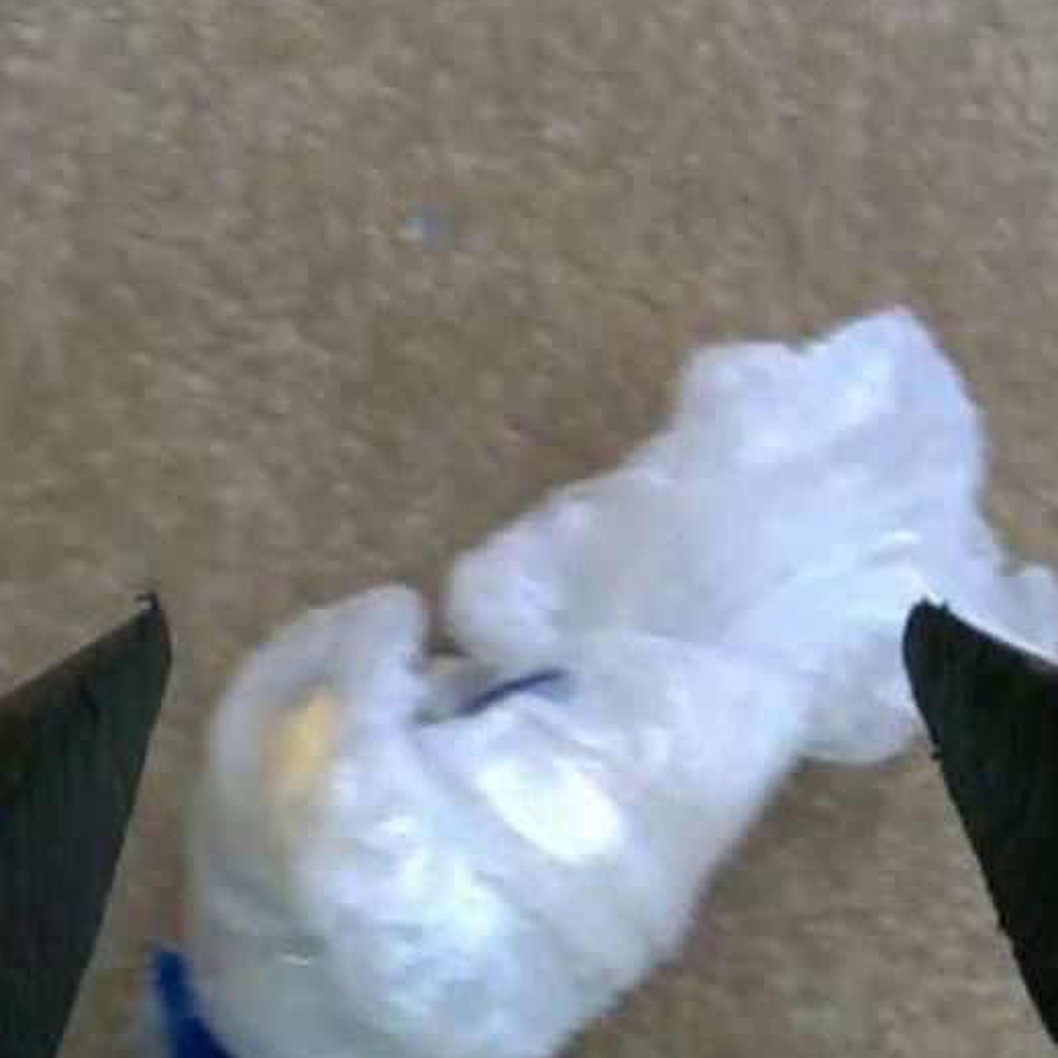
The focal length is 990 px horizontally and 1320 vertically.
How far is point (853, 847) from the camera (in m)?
0.177
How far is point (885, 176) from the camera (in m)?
0.209
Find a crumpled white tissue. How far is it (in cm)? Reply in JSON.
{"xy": [616, 720], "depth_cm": 14.0}
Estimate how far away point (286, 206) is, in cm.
21.0
